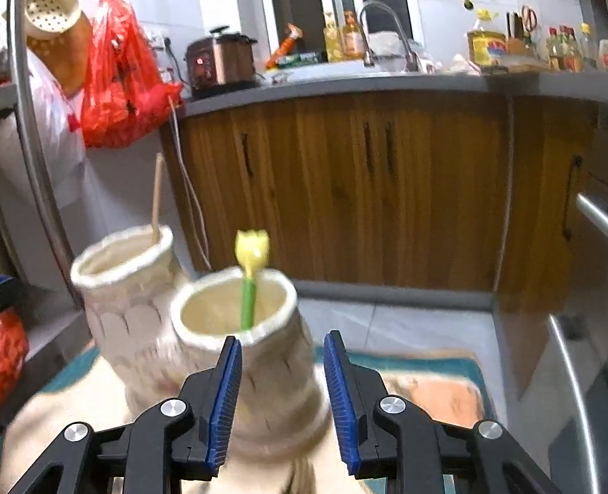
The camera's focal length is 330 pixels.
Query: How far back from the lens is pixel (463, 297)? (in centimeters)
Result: 106.3 centimeters
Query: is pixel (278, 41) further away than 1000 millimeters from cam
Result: Yes
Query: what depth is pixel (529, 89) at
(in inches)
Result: 21.0 inches
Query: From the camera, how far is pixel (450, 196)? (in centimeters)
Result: 92.4 centimeters
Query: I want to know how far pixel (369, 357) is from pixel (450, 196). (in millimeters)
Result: 777 millimeters
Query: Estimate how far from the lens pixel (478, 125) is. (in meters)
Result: 0.802 meters
